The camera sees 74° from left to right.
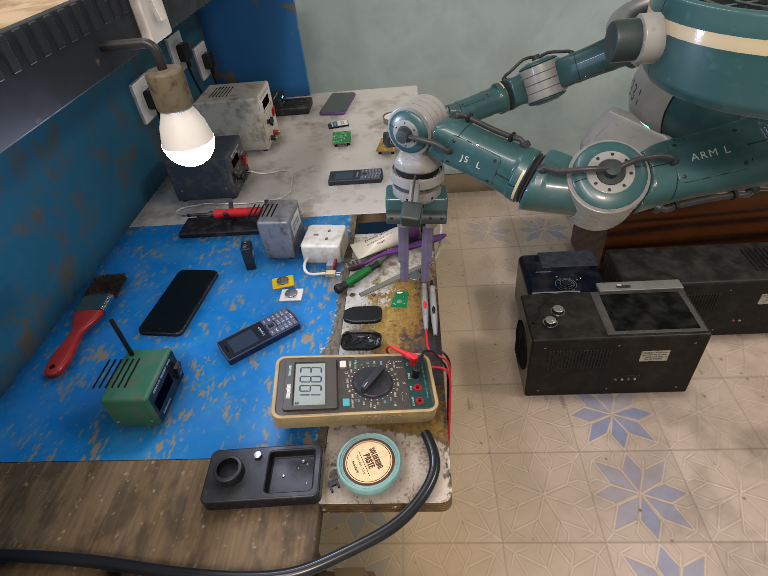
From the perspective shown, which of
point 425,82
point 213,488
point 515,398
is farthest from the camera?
point 425,82

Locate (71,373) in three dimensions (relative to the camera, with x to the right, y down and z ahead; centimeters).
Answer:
(-44.3, 12.1, 71.8)

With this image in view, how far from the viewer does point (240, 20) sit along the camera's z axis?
1.386m

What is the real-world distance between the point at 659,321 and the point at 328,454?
1.148 m

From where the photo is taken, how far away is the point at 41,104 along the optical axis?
16.28 inches

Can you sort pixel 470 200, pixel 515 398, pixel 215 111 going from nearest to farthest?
1. pixel 215 111
2. pixel 515 398
3. pixel 470 200

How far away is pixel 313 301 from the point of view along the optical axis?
2.597 ft

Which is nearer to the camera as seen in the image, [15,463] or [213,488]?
[213,488]

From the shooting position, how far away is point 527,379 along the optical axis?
1.486 metres

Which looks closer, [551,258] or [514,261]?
[551,258]

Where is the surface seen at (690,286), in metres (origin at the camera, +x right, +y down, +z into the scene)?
(0.918, -0.004, 1.518)

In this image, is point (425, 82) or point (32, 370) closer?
point (32, 370)

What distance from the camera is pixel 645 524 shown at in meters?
1.222

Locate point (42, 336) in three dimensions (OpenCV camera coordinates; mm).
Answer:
(-521, 74, 773)

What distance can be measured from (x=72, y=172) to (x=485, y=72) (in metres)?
1.745

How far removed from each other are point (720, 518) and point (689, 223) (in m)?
0.892

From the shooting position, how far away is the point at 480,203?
7.867 feet

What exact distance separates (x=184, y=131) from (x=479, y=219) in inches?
74.24

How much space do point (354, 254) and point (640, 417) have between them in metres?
1.059

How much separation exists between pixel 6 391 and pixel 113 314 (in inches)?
6.83

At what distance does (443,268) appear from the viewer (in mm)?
2046

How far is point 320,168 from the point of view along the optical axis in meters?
1.140

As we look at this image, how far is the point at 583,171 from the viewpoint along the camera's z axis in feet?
1.685
